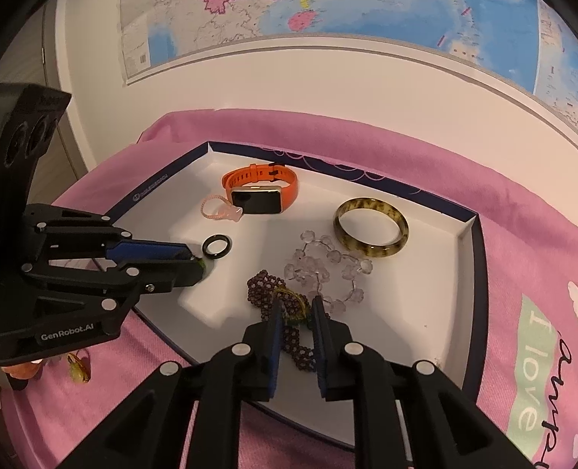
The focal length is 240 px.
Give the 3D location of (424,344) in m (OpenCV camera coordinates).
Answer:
(0.082, 0.066, 0.112)

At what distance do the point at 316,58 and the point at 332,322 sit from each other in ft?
0.938

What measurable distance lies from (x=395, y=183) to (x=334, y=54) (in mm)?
176

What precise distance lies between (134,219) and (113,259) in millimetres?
101

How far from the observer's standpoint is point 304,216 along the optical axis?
193mm

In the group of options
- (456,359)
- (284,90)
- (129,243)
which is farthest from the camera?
(284,90)

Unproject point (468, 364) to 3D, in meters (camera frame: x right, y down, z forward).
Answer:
(0.096, 0.068, 0.083)

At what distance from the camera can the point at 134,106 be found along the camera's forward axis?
1.486ft

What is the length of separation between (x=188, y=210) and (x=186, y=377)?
175mm

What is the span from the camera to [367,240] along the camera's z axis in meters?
0.172

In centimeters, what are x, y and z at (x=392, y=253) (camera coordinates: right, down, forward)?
(7.5, 1.3, 15.8)

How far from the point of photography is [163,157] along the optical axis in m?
0.318

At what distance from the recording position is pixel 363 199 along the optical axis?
19.5 cm

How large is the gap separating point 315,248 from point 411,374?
11.5 cm

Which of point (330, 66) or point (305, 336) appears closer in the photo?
point (305, 336)

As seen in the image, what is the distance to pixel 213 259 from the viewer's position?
167 millimetres

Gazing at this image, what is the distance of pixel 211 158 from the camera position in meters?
0.269

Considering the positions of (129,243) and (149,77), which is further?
(149,77)

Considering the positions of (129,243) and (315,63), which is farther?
(315,63)

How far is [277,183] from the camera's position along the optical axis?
0.766 feet

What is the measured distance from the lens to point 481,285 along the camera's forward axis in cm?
11.0

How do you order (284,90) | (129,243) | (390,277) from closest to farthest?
(129,243) < (390,277) < (284,90)

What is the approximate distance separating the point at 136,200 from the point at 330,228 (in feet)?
0.620
